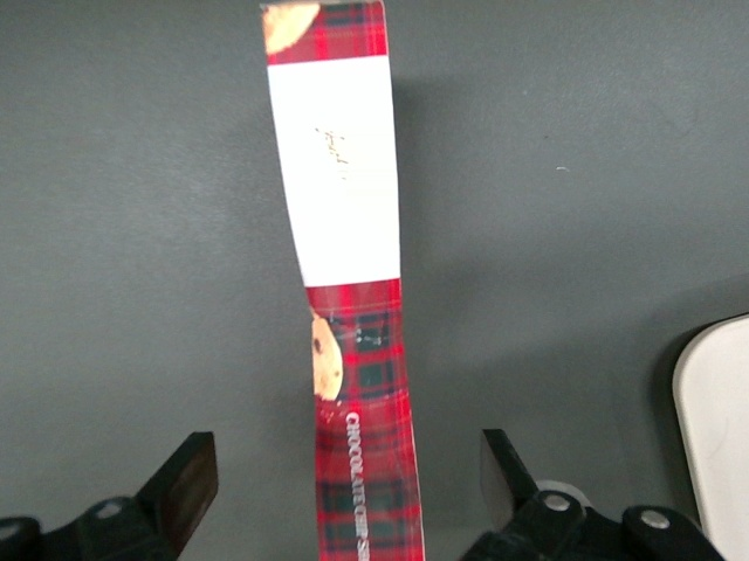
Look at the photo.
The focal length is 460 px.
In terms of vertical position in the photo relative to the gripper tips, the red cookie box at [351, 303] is further up.
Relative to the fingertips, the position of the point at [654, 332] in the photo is higher.
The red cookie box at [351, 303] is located 5 cm from the end effector's fingertips.
